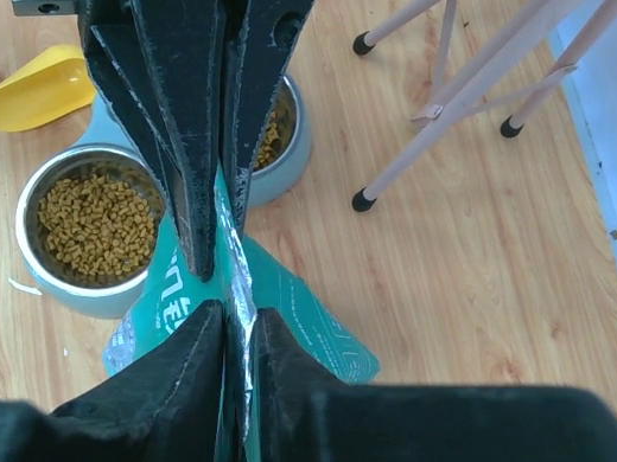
How far apart are the fingertips and the yellow scoop? 16.1 inches.
